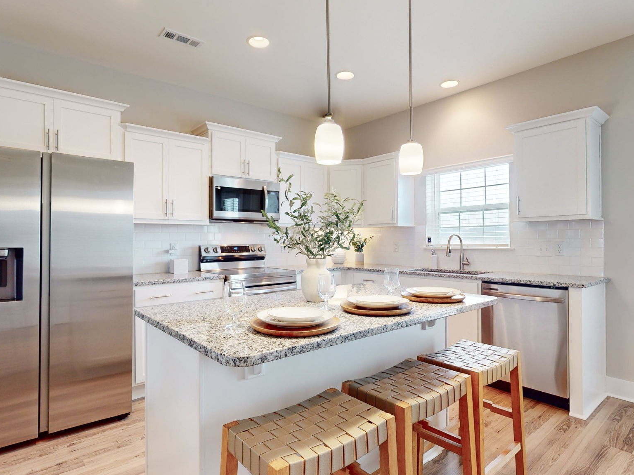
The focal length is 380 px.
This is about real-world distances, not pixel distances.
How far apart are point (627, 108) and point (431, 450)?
2.86m

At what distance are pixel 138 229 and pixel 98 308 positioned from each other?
1129 mm

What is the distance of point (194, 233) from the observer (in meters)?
3.91

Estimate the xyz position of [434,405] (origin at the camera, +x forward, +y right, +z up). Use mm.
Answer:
(1390, 439, -625)

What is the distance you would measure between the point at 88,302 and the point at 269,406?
5.67ft

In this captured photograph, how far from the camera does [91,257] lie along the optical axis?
2588 millimetres

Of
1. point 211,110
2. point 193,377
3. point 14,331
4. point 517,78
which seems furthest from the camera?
point 211,110

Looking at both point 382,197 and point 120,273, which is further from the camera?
point 382,197

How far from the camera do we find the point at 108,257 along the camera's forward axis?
2647 millimetres

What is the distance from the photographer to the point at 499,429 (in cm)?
237

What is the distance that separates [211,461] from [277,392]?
320 millimetres

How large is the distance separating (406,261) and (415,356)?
2455mm

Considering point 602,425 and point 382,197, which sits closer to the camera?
point 602,425

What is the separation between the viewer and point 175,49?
123 inches

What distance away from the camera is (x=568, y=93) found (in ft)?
10.2

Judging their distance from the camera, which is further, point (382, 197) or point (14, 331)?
point (382, 197)

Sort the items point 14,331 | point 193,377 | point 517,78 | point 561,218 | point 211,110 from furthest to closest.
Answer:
point 211,110
point 517,78
point 561,218
point 14,331
point 193,377

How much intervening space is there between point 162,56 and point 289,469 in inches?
132

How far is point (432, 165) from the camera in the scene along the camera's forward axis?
4131mm

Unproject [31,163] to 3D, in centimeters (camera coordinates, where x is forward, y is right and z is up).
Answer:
(241, -174, 45)

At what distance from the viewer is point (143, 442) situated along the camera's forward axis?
2.41 metres

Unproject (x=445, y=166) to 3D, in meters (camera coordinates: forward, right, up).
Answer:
(3.98, 1.38, 0.76)

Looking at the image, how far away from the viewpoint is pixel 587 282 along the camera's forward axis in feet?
8.41
